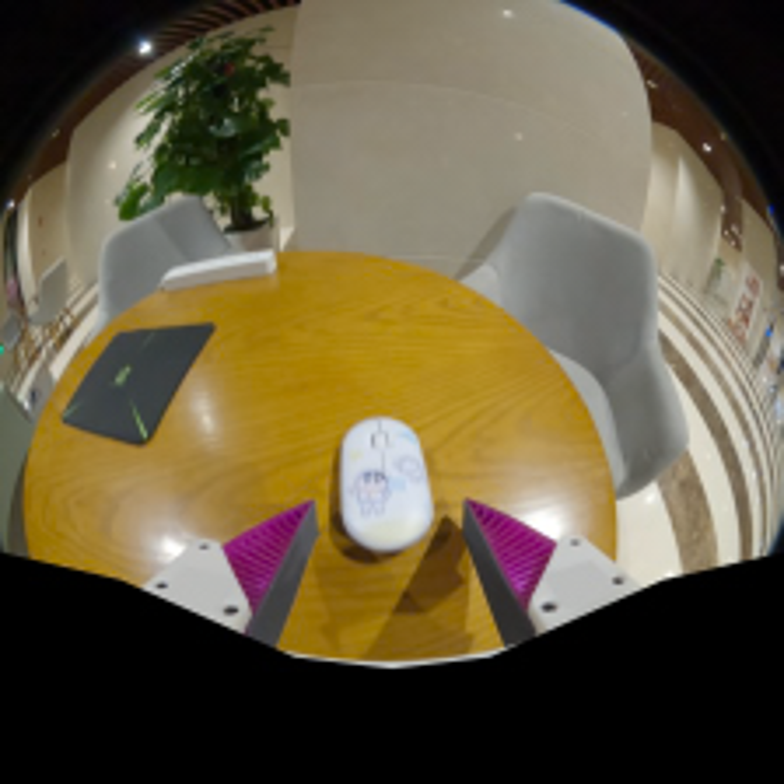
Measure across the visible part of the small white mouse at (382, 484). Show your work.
Real span ≈ 5.8 cm
Edge pixels: (341, 484), (428, 484)
Apparent span = 428 - 341 = 87 px
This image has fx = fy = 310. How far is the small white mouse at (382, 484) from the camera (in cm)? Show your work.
Distance = focal length × real span / apparent span = 310 × 5.8 / 87 = 20.7 cm
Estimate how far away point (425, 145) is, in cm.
67.9
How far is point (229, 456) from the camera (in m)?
0.229
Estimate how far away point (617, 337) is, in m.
0.750
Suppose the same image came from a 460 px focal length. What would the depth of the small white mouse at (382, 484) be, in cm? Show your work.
Distance = focal length × real span / apparent span = 460 × 5.8 / 87 = 30.7 cm
